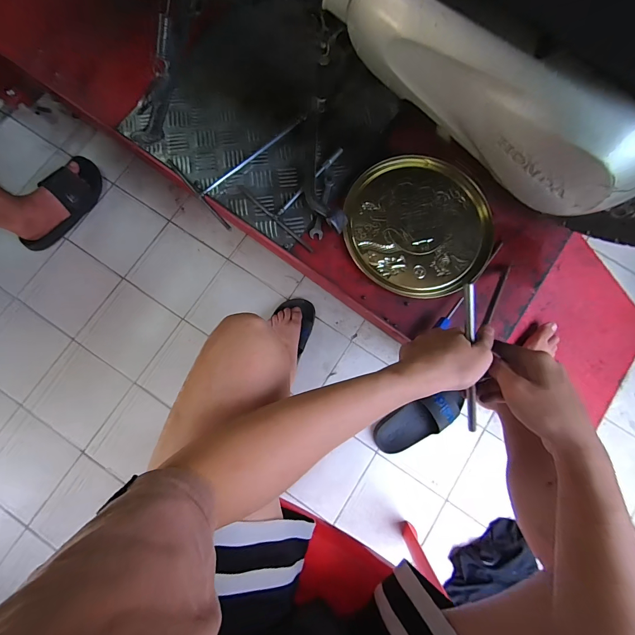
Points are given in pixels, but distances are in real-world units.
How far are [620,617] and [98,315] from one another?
1.026 metres

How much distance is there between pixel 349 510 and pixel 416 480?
174 mm

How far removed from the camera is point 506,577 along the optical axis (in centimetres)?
77.2

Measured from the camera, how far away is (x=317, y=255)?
0.593 m

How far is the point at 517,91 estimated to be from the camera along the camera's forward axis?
0.315m

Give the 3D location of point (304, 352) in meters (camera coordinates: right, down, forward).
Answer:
(-0.036, 0.089, 0.877)

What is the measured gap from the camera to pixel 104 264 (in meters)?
0.885

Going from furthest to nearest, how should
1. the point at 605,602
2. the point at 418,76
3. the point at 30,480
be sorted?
the point at 30,480 > the point at 418,76 > the point at 605,602

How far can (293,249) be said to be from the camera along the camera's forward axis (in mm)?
595

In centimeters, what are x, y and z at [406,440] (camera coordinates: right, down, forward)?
(21.2, 29.4, 83.1)

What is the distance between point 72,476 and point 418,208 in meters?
0.971

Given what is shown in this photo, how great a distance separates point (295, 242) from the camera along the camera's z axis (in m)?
0.598

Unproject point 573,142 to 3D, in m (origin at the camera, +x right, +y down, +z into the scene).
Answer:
(0.235, -0.162, 0.325)

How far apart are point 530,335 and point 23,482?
4.024 feet

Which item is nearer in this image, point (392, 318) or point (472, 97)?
point (472, 97)

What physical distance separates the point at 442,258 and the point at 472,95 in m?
0.299

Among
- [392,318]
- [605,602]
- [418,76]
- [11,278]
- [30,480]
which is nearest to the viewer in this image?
[605,602]

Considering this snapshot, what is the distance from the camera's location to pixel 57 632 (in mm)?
140

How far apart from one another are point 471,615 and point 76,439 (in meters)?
0.861

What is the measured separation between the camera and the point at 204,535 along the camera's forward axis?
235mm

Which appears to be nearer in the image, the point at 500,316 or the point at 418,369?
the point at 418,369

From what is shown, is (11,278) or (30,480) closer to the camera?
(30,480)

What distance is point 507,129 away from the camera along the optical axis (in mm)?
340
